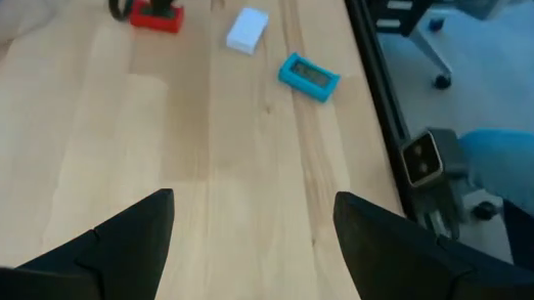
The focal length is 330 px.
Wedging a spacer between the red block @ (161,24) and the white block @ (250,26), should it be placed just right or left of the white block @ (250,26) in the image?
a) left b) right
a
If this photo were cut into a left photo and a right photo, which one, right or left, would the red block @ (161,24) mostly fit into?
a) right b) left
b
